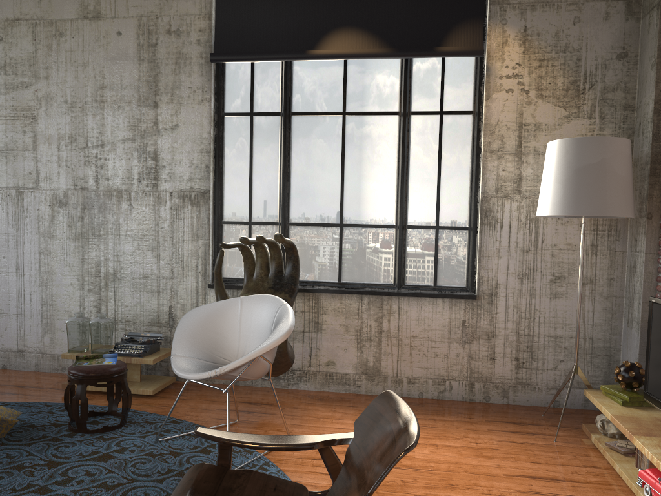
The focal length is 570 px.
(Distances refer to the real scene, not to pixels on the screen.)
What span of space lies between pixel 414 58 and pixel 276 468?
370 centimetres

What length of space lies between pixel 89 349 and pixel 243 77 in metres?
2.94

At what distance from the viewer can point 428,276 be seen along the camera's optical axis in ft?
17.4

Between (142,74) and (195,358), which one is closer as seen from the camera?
(195,358)

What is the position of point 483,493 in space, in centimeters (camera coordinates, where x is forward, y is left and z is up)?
(337, -90, -134)

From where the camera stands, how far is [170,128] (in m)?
5.49

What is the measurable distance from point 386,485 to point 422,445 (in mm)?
731

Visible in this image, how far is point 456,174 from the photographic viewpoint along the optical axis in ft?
17.1

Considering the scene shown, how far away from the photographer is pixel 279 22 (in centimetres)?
525

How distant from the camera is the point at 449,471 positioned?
3.68 m

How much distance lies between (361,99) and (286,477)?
3.39 meters

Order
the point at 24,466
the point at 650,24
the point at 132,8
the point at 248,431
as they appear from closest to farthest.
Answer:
the point at 24,466 < the point at 248,431 < the point at 650,24 < the point at 132,8

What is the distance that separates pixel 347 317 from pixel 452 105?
84.7 inches

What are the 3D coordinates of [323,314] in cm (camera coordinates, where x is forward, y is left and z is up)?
(536, 6, -45)

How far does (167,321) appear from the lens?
561 cm

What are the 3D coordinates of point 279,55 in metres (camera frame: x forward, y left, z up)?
(5.15, 0.46, 1.89)

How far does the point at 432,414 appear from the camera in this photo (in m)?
4.82

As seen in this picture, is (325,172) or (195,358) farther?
(325,172)

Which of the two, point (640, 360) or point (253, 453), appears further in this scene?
point (640, 360)

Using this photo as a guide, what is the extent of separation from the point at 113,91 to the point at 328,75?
210 centimetres

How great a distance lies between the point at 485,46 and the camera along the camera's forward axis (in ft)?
16.6

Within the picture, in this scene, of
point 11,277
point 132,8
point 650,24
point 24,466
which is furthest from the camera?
point 11,277

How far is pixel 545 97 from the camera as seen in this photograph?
4.94 metres
